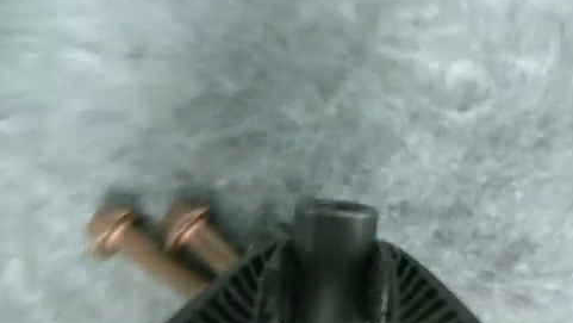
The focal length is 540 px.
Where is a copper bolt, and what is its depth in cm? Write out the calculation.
Position in the image: (113, 230)
Opposite edges: (95, 214), (176, 291)
Size in pixels = sqrt((176 - 95)^2 + (291 - 214)^2) = 112 px
Real size: about 3.9 cm
Distance = focal length * real size / size in pixels = 540 * 3.9 / 112 = 18.8 cm
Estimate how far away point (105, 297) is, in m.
0.193
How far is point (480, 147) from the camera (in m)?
0.176
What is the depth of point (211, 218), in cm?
18.8
